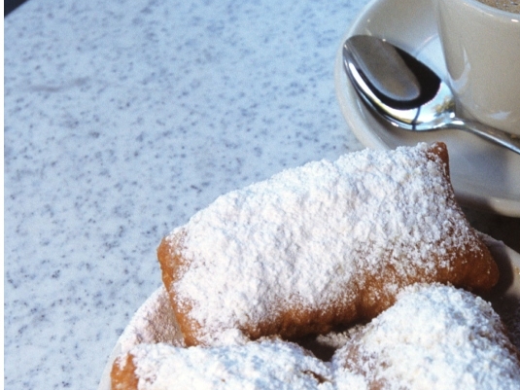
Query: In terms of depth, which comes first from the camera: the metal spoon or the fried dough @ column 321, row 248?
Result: The fried dough.
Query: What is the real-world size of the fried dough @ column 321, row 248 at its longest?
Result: Approximately 3.7 inches.
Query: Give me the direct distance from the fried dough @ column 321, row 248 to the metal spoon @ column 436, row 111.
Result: Approximately 4.3 inches.
